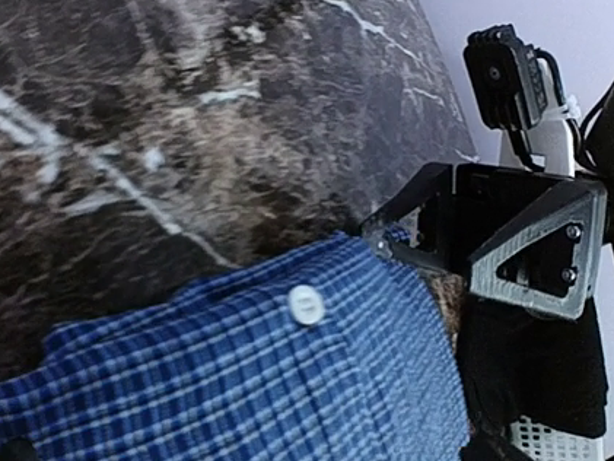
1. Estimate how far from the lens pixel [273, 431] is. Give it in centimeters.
13.1
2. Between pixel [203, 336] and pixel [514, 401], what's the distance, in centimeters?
40.8
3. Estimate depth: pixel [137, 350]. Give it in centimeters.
11.6
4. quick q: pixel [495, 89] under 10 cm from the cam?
no
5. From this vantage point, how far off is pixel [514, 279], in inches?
9.0
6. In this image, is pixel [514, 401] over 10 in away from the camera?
yes
